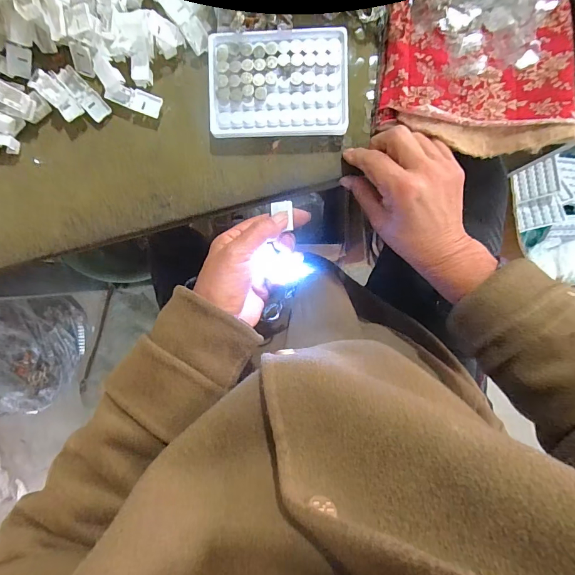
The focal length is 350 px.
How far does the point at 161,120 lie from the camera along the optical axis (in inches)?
13.82

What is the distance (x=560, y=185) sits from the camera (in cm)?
73.5

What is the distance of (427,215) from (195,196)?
22.0cm

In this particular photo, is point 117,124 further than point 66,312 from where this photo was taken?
No

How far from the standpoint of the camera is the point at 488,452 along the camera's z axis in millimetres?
157

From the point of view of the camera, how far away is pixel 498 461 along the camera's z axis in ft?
0.503

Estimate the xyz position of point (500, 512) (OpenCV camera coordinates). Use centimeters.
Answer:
(8.7, 9.3, 14.5)

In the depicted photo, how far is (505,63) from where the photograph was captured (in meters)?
0.322

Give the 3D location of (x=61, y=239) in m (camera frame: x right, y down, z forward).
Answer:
(-0.227, -0.048, 0.354)

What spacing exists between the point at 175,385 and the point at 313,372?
0.113m

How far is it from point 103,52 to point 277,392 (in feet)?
1.152

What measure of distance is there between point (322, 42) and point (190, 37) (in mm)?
125

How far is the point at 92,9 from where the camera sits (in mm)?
324

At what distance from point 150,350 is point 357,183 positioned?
0.761ft

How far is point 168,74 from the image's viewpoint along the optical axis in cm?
34.8

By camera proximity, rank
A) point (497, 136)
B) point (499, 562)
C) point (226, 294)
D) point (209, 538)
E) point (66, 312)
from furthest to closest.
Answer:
1. point (66, 312)
2. point (497, 136)
3. point (226, 294)
4. point (209, 538)
5. point (499, 562)

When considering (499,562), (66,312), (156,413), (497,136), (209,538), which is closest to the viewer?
(499,562)

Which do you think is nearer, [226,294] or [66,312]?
[226,294]

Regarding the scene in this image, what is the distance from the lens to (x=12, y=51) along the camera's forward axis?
331 millimetres

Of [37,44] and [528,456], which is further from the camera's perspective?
[37,44]

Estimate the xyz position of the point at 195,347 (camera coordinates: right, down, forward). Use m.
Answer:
(-0.070, 0.046, 0.271)

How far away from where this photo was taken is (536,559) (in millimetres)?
135

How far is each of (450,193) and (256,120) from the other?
0.618 ft
